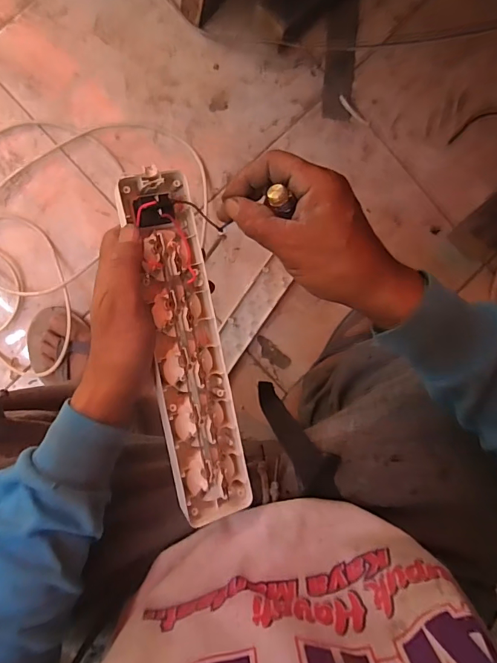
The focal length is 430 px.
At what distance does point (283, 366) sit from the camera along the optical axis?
0.750 m

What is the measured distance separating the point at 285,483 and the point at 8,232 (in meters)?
0.535

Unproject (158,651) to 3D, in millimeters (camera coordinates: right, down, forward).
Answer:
(-61, 204, 302)

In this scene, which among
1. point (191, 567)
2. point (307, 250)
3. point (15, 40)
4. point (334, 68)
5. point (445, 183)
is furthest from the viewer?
point (445, 183)

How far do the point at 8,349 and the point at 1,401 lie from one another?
14.02 inches

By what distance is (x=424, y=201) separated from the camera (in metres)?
0.755

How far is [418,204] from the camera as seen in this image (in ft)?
2.465

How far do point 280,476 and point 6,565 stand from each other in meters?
0.229

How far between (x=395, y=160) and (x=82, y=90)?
0.519m

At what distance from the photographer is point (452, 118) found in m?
0.744

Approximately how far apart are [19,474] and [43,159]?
51.1cm

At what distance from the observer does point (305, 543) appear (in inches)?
14.76

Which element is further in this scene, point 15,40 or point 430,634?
point 15,40

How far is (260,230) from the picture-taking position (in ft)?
0.960

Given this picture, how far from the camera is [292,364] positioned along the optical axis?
0.751 meters

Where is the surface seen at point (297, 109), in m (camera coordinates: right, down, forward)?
(0.077, -0.367, 0.685)

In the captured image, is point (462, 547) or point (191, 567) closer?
point (191, 567)

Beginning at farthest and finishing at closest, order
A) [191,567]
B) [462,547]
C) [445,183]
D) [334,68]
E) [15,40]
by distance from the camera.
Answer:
[445,183], [334,68], [15,40], [462,547], [191,567]

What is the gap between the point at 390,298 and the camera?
29.0 cm

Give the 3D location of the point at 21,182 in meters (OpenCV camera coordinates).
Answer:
(-0.352, -0.233, 0.615)

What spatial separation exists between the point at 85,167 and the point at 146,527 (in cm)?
52.0

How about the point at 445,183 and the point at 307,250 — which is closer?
the point at 307,250

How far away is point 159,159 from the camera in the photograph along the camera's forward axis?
65.3 cm
